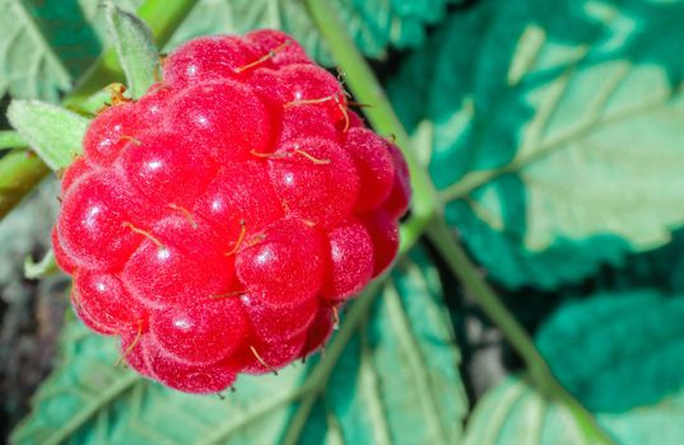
Looking at the picture, what's the actual width of the raspberry, in centimetres? Roughly is fine. Digits only.

2

Report the depth value at the raspberry. I need it in centimetres. Roughly is fine. Digits only.

7

